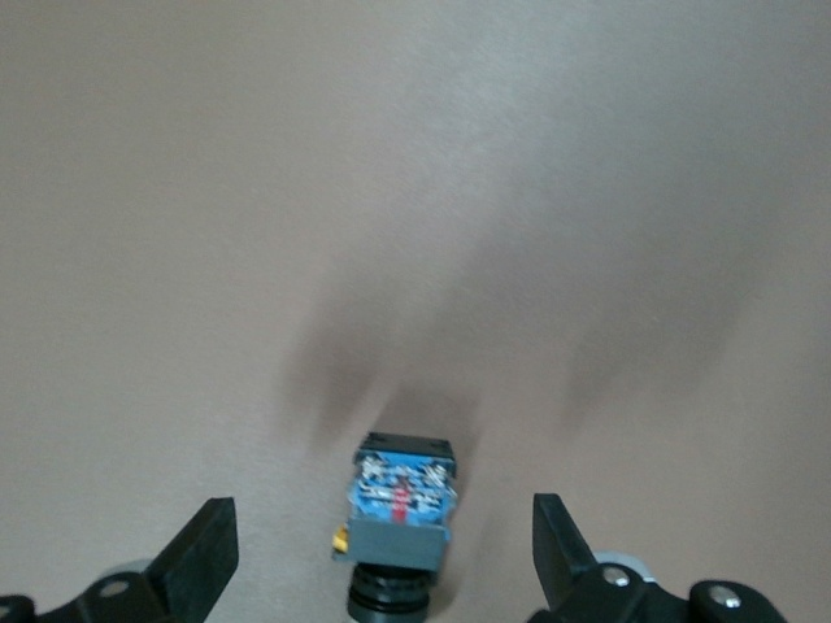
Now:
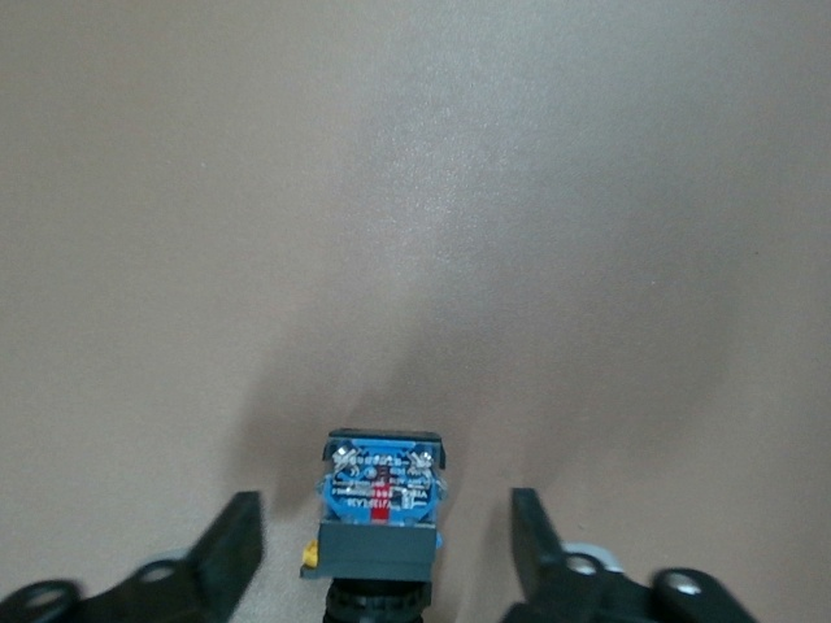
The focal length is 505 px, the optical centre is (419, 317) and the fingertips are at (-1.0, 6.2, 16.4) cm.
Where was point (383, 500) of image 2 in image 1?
[401, 504]
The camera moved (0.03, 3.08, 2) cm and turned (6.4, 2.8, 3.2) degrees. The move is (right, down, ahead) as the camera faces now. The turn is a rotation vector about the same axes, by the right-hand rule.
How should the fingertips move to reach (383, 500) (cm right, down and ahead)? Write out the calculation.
Match in image 1: (401, 504)
Lens distortion: small
Corrected for the turn = (401, 504) rotated by (-6.4, -2.8, -3.2) degrees = (387, 573)
Disparity in y = 573 - 500 = 73 px
Pixels from centre = 573 - 317 = 256 px
Depth = (focal length * move down - pixels from centre * move ahead) / disparity = (505 * 3.08 - 256 * 2) / 73 = (1555.4 - 512) / 73 = 1043.4 / 73 = 14.3 cm
Right of the camera = (x - centre x) * depth / focal length = (383 - 419) * 14.3 / 505 = -1.0 cm
Down from the camera = (y - centre y) * depth / focal length = (500 - 317) * 14.3 / 505 = 5.2 cm
Offset = (right, down, depth) - fingertips = (-1.0, 5.2, 14.3) - (-1.0, 6.2, 16.4) = (0.0, -1.0, -2.1) cm
Between the fingers? maybe
